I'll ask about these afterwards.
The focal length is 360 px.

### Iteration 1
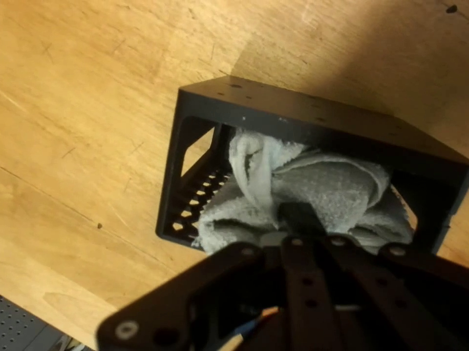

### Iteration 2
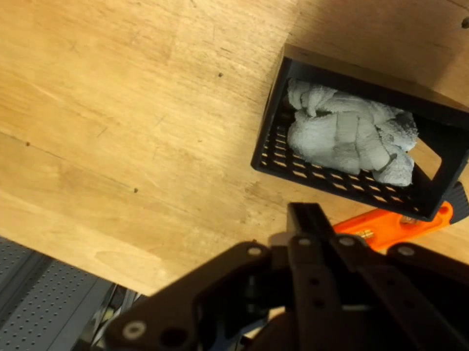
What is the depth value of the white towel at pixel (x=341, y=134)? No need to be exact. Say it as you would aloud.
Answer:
Two hundred sixty-seven millimetres.
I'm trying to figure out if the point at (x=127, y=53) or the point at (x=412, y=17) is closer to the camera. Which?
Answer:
The point at (x=412, y=17).
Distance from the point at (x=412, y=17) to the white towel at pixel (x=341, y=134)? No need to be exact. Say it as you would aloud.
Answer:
One hundred forty-one millimetres.
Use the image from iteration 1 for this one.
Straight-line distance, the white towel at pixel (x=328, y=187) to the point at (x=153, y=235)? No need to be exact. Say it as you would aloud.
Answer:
Two hundred twenty-nine millimetres.
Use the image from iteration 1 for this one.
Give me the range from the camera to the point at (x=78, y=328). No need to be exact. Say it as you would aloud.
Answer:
Three hundred ninety-nine millimetres.
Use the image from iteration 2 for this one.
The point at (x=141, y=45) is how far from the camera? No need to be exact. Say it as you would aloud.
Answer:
Three hundred fifty-eight millimetres.
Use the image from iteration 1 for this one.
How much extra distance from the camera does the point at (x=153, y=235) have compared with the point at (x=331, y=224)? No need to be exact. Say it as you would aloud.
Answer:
One hundred eighty-nine millimetres.
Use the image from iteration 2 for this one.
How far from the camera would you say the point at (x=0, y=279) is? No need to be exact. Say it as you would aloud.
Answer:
One thousand forty-three millimetres.
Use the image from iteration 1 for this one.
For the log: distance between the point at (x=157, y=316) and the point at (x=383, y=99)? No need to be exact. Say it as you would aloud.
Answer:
Two hundred forty-three millimetres.
